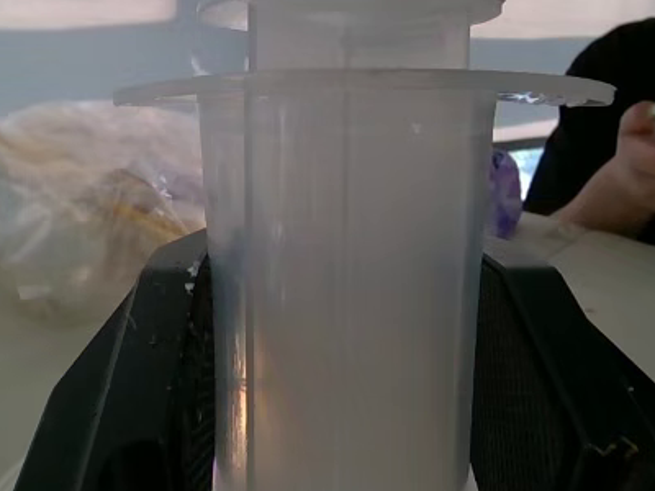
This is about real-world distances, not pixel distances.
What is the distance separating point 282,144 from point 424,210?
1.8 centimetres

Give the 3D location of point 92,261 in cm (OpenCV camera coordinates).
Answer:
(-14.3, 1.0, 38.7)

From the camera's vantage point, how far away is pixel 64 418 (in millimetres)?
61

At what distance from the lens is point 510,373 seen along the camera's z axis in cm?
7.6

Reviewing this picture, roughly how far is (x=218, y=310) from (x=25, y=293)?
316 millimetres

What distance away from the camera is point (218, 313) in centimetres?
8.6

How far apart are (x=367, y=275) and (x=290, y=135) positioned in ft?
0.062

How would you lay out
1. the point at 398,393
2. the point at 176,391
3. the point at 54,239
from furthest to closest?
the point at 54,239 → the point at 398,393 → the point at 176,391

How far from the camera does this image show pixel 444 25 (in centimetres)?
7.8

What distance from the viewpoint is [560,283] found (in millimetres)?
78

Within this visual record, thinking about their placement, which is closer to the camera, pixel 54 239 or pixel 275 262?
pixel 275 262

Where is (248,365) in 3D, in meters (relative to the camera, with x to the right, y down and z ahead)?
(-0.010, 0.015, 0.084)

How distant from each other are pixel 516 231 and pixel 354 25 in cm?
59.7

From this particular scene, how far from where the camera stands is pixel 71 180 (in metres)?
0.417

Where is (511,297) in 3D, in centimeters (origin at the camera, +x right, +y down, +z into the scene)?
(2.1, 0.6, 7.7)

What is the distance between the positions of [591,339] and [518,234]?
0.591m

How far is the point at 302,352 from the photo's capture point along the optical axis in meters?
0.081

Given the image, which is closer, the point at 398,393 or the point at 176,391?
the point at 176,391

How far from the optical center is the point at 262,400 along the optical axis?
0.084m

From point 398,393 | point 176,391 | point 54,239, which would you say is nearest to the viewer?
point 176,391

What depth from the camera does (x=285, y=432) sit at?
8.4 centimetres

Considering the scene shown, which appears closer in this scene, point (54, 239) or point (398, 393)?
point (398, 393)
